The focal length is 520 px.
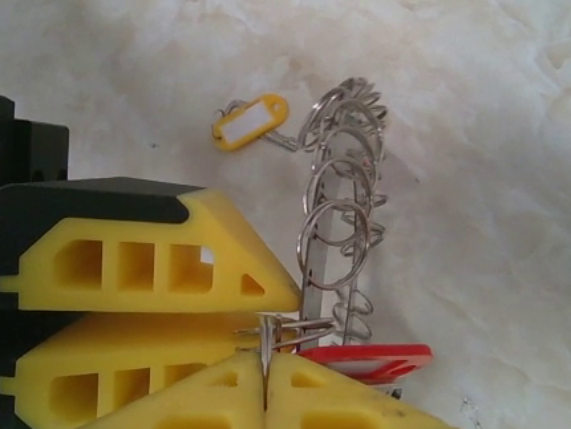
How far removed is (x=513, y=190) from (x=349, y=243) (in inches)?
3.43

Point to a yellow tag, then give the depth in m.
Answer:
(250,118), 0.309 m

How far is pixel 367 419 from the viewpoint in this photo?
0.072m

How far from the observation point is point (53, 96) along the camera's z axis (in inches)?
13.97

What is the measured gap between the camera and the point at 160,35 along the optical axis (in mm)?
346

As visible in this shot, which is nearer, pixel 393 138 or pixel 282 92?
pixel 393 138

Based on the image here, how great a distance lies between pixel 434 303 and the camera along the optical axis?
0.869ft

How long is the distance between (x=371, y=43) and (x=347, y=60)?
0.057 feet

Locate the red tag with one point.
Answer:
(365, 361)

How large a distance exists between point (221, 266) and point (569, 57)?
252 mm

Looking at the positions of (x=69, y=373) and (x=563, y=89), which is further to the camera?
(x=563, y=89)

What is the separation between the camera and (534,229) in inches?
10.33

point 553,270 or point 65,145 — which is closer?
point 65,145

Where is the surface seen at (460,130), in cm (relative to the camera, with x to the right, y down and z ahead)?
(9.4, -4.5, 28.2)

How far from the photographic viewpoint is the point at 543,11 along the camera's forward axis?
0.287m

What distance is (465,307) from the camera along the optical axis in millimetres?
261

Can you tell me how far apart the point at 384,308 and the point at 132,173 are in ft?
0.567

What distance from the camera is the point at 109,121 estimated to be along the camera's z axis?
33.8cm

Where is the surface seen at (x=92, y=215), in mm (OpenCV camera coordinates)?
(-39, 0, 105)
